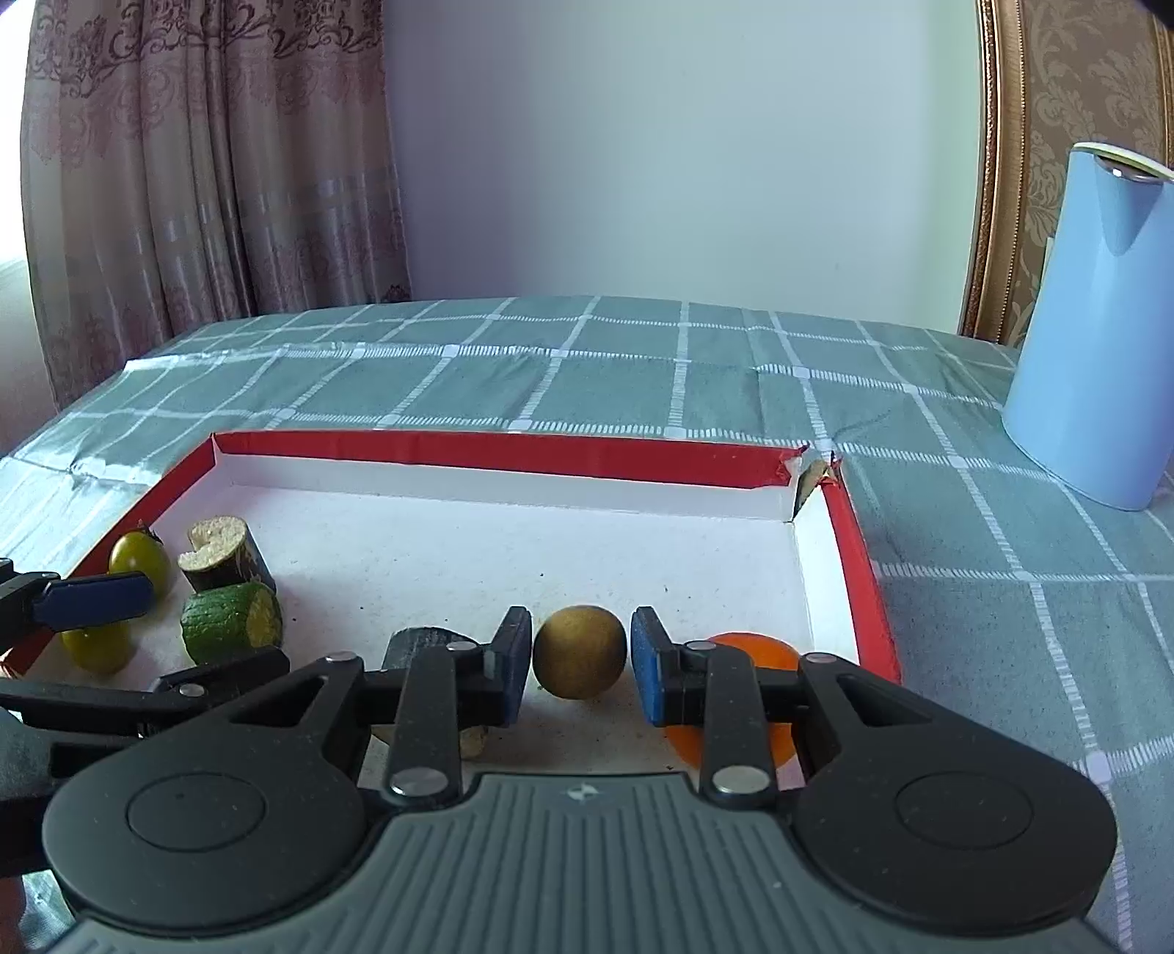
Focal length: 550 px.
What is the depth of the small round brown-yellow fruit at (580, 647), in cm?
14.5
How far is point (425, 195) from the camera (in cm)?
112.4
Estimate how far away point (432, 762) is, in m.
0.060
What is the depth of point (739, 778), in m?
0.056
